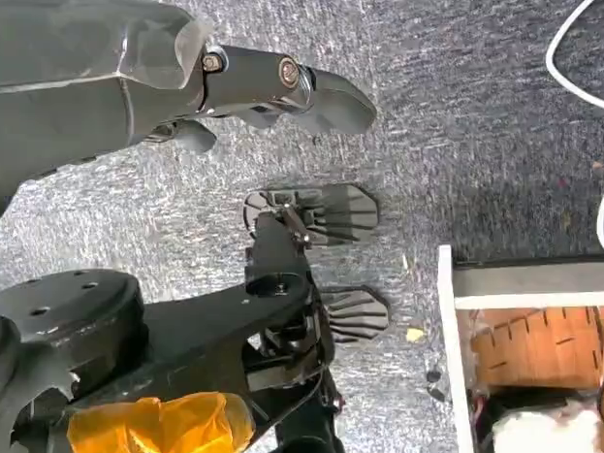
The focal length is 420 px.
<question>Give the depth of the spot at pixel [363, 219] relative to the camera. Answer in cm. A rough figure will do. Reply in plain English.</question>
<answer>The depth of the spot at pixel [363, 219] is 68 cm.</answer>
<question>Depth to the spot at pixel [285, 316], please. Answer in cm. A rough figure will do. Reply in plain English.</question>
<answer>The camera's distance to the spot at pixel [285, 316] comes out to 31 cm.</answer>
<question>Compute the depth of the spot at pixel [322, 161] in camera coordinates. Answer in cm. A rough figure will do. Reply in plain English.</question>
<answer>The camera's distance to the spot at pixel [322, 161] comes out to 68 cm.</answer>
